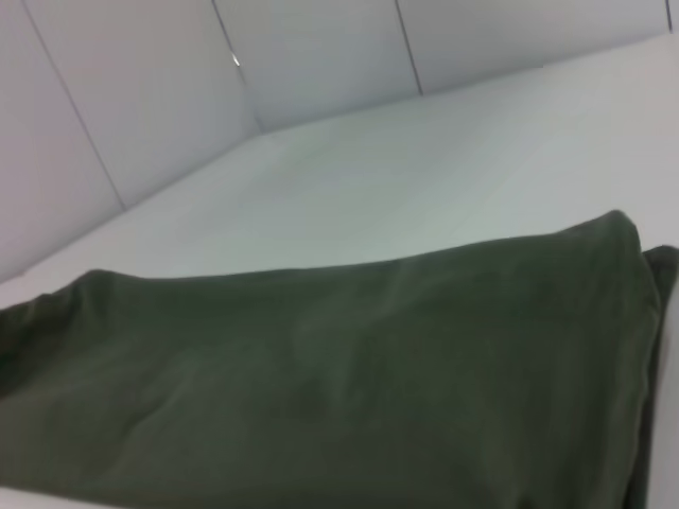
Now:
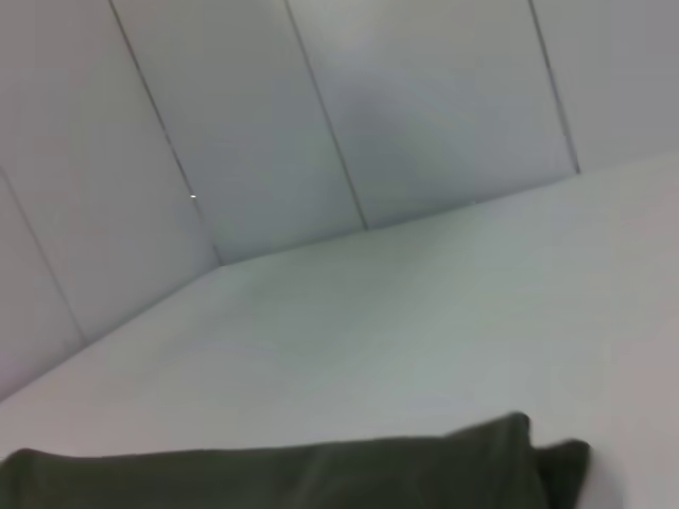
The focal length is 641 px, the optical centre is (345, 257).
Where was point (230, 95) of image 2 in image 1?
out of view
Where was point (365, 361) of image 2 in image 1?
[420, 233]
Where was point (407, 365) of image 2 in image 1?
[470, 239]
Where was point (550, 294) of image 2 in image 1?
[643, 162]
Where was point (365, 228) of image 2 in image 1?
[420, 93]
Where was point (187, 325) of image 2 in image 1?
[227, 192]
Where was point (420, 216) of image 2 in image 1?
[483, 81]
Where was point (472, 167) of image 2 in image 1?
[548, 22]
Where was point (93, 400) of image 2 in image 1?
[131, 264]
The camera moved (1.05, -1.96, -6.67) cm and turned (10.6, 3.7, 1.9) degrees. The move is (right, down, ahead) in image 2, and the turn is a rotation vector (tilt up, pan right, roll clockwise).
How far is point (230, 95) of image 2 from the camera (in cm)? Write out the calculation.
Match in image 1: out of view, so can't triangulate
Estimated depth ≈ 123.7 cm
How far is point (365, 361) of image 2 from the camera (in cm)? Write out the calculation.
Match in image 1: (420, 233)
Lens distortion: small
Corrected for the turn = (420, 233) rotated by (-10.6, -3.7, -1.9) degrees = (380, 350)
Shift in x = 380 − 365 = 15 px
Pixels from centre = 380 − 345 = 35 px
Depth = (focal length × move right − pixels from centre × move ahead) ÷ shift = (641 × 1.05 − 35 × (-6.67)) ÷ 15 = (673.05 − (-233.45)) ÷ 15 = 906.5 ÷ 15 = 60.4 cm
